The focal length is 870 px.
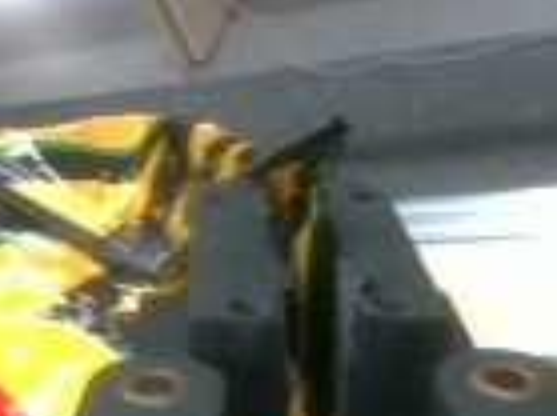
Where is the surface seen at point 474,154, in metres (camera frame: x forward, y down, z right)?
(1.314, -0.080, 0.286)

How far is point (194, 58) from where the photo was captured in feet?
5.620

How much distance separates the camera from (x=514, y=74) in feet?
4.617

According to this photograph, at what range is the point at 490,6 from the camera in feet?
5.074

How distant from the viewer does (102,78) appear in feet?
5.997

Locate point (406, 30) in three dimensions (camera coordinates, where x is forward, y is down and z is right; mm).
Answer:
(1580, -320, 225)

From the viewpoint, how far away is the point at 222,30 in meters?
1.768

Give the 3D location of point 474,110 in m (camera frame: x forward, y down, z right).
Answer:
(1.382, -0.153, 0.301)

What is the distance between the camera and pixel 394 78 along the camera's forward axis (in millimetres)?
1498

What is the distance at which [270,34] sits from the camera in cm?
172.7

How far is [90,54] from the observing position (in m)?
1.917

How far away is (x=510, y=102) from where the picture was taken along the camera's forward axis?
136.4 centimetres

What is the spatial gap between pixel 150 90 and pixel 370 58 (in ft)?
1.488
